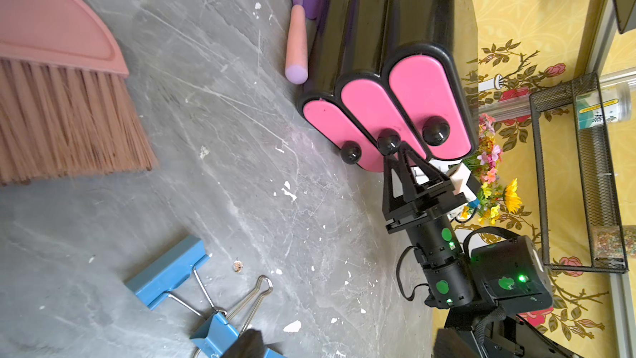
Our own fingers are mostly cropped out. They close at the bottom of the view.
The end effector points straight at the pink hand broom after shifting 16.6 centimetres to the left and 6.5 centimetres up.
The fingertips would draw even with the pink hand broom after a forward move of 8.8 centimetres.
